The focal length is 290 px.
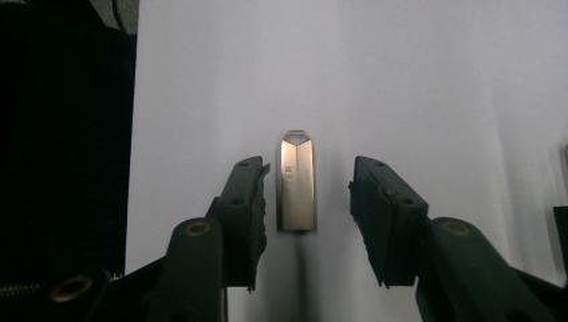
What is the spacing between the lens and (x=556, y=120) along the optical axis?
116 mm

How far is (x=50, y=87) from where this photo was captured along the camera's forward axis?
5.46 inches

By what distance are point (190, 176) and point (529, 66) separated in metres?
0.146

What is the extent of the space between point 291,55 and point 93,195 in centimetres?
10.4

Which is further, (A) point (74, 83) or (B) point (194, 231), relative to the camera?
(A) point (74, 83)

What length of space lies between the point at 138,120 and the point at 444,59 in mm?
129

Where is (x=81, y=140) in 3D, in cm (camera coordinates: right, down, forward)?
(-9.3, -0.9, 13.2)

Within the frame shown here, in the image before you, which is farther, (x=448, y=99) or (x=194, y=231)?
(x=448, y=99)

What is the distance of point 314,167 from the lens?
0.370ft

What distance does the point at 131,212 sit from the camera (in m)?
0.113

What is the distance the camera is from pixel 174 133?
117 millimetres

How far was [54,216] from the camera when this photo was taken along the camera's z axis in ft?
0.407

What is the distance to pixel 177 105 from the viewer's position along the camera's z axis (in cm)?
11.9

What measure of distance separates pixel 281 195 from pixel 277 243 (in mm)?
18

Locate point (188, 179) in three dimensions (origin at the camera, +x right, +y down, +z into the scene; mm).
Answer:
(-37, 7, 114)

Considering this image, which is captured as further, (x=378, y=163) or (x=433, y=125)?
(x=433, y=125)

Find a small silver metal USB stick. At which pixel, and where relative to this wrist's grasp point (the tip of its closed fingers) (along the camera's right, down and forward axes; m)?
[298, 184], offset (-0.003, 0.002, -0.001)

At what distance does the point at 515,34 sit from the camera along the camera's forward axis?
122 mm
